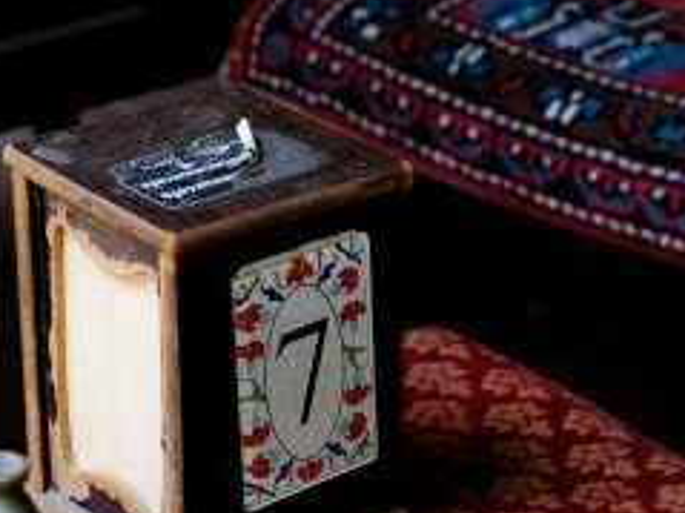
longest extent of the paper label on box @ x=305, y=368:
0.3 feet
